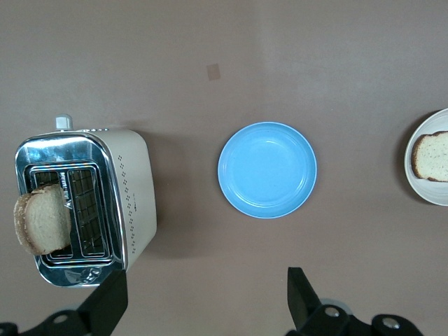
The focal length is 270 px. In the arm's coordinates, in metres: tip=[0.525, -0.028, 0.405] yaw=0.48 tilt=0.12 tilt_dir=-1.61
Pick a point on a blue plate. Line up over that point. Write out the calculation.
Blue plate: pixel (267, 164)
Spot straight below the gripper: (232, 164)
Error right in the picture: about 0.070 m
Error up in the picture: about -0.002 m
Picture right, in the arm's axes = (cos(yaw), sin(yaw)) = (cos(0.48), sin(0.48)) = (0.887, 0.462)
Picture up, in the arm's axes = (-sin(yaw), cos(yaw)) = (-0.462, 0.887)
Move = error right * picture right + error up * picture up = 0.070 * (0.887, 0.462) + (-0.002) * (-0.462, 0.887) = (0.063, 0.031) m
New position = tip + move = (0.525, -0.028) + (0.063, 0.031) = (0.588, 0.003) m
Distance to move = sqrt(0.063^2 + 0.031^2) = 0.070 m
Lined up already (within 0.02 m)? 0.070 >= 0.02, so no
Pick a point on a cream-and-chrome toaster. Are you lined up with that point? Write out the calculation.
Cream-and-chrome toaster: pixel (100, 166)
Spot straight below the gripper: (232, 164)
Error right in the picture: about -0.188 m
Error up in the picture: about 0.027 m
Picture right, in the arm's axes = (cos(yaw), sin(yaw)) = (cos(0.48), sin(0.48)) = (0.887, 0.462)
Picture up, in the arm's axes = (-sin(yaw), cos(yaw)) = (-0.462, 0.887)
Move = error right * picture right + error up * picture up = -0.188 * (0.887, 0.462) + 0.027 * (-0.462, 0.887) = (-0.179, -0.063) m
New position = tip + move = (0.525, -0.028) + (-0.179, -0.063) = (0.346, -0.091) m
Distance to move = sqrt((-0.179)^2 + (-0.063)^2) = 0.190 m
Lined up (within 0.02 m)? 0.190 >= 0.02, so no
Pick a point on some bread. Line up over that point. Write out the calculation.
Bread: pixel (43, 222)
Spot straight below the gripper: (232, 164)
Error right in the picture: about -0.270 m
Error up in the picture: about -0.051 m
Picture right, in the arm's axes = (cos(yaw), sin(yaw)) = (cos(0.48), sin(0.48)) = (0.887, 0.462)
Picture up, in the arm's axes = (-sin(yaw), cos(yaw)) = (-0.462, 0.887)
Move = error right * picture right + error up * picture up = -0.270 * (0.887, 0.462) + (-0.051) * (-0.462, 0.887) = (-0.216, -0.170) m
New position = tip + move = (0.525, -0.028) + (-0.216, -0.170) = (0.309, -0.198) m
Distance to move = sqrt((-0.216)^2 + (-0.170)^2) = 0.275 m
Lined up already (within 0.02 m)? 0.275 >= 0.02, so no
